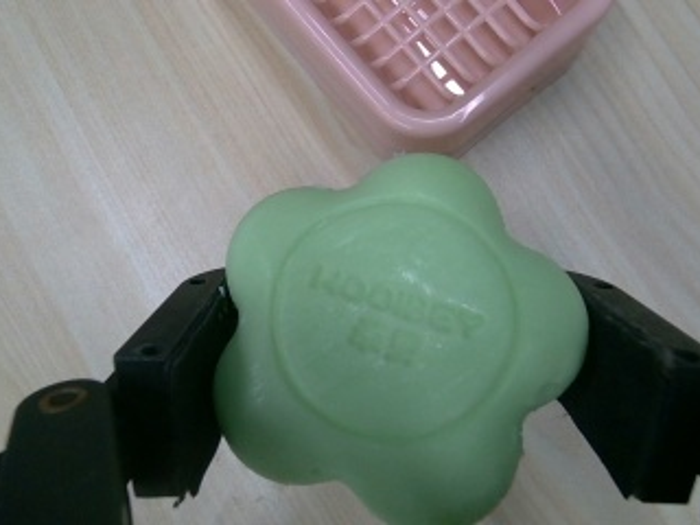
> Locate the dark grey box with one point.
I'd need a view that shows the dark grey box, and this one doesn't.
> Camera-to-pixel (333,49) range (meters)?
It's about 0.138 metres away.
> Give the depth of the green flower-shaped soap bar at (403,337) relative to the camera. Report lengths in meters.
Depth: 0.063 metres.
